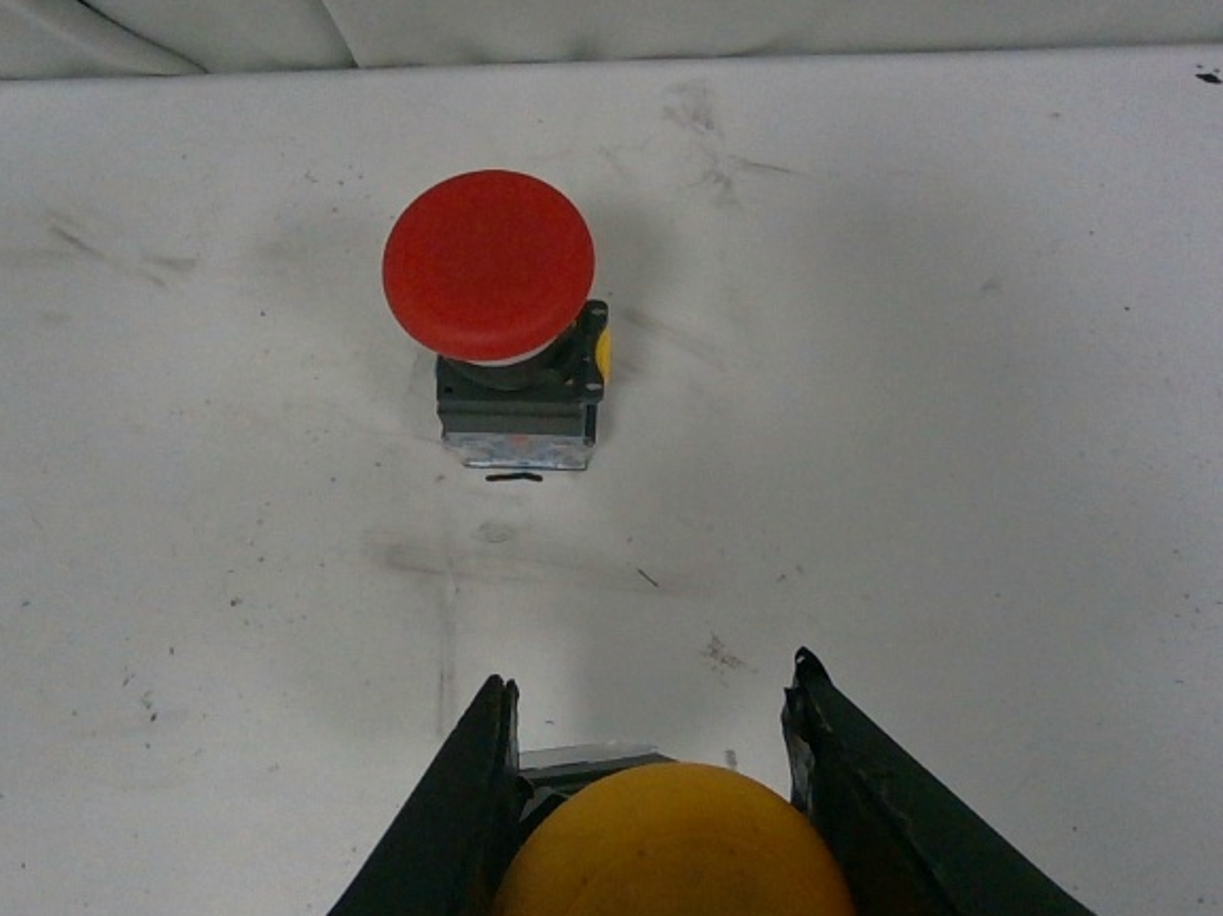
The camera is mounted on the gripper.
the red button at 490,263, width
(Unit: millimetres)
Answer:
roughly 37 mm
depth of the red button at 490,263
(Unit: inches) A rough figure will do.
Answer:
roughly 6 in
